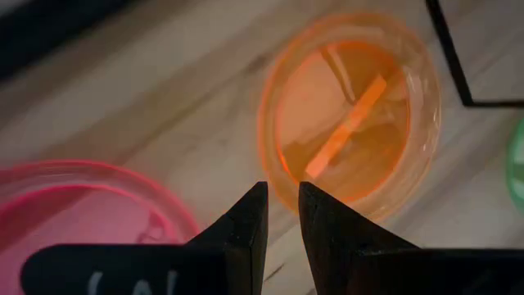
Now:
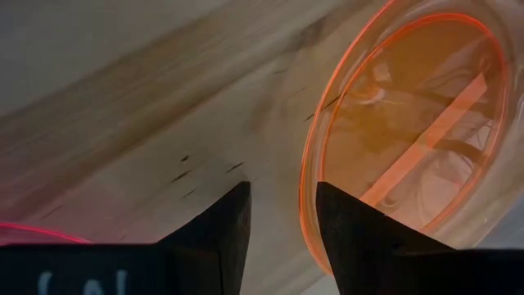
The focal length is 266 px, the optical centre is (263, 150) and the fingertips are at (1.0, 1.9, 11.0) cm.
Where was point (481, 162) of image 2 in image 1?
[395, 141]
